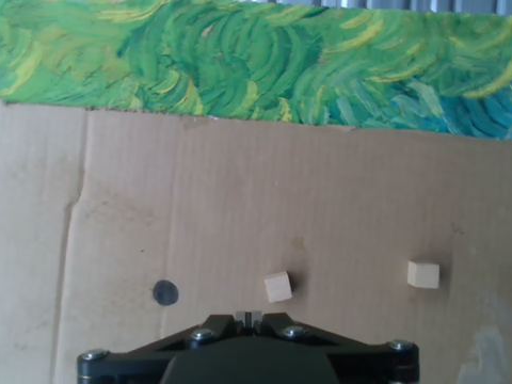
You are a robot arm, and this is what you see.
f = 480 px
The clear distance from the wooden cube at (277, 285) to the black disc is 3.0 inches.
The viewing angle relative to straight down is 2°.
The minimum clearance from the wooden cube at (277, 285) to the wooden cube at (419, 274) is 4.0 inches.
